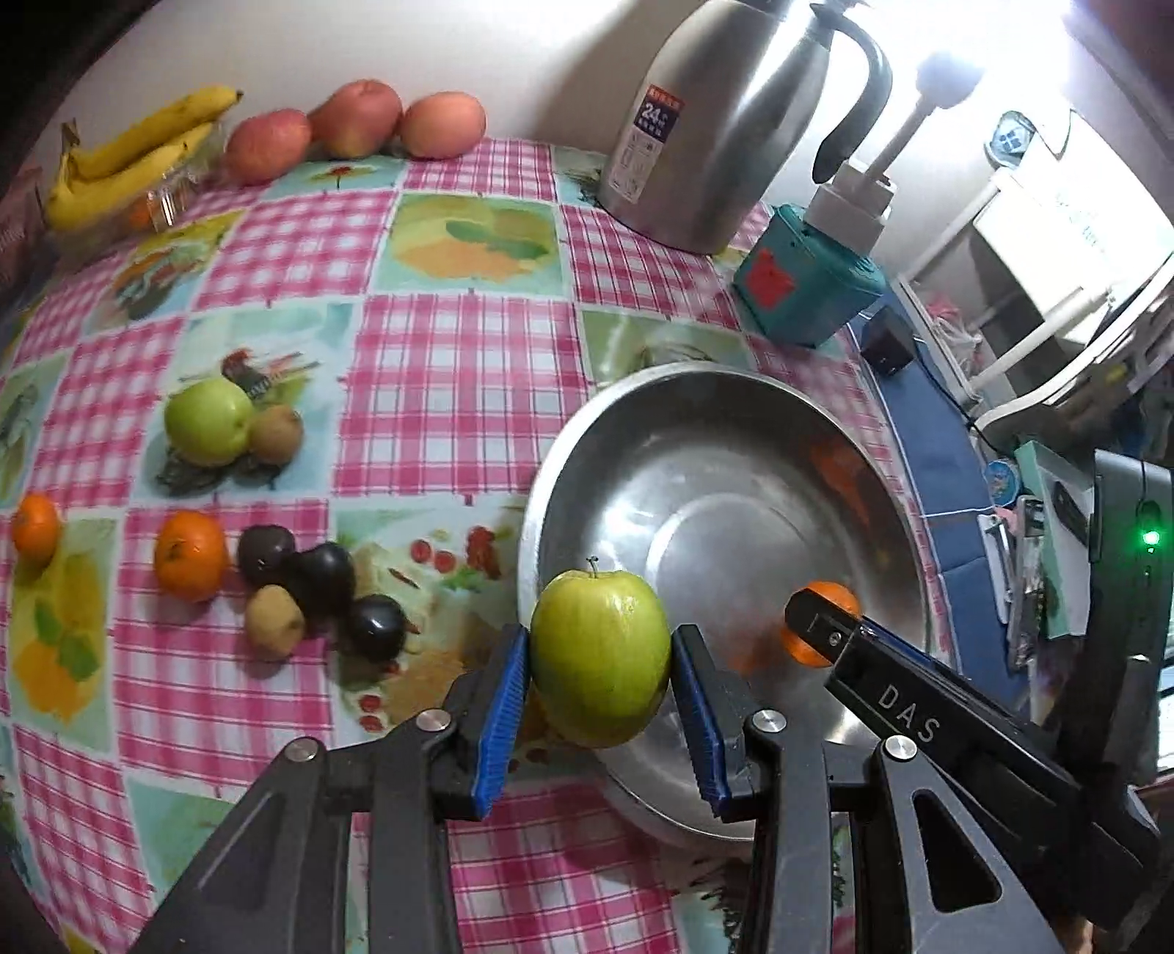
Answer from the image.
(1) Would you mind estimating how wide the green apple is? Roughly is fine.
Solution: 0.04 meters, roughly.
(2) I'd like to know which is nearer the camera: the steel bowl or the green apple.
Solution: The green apple sits closer.
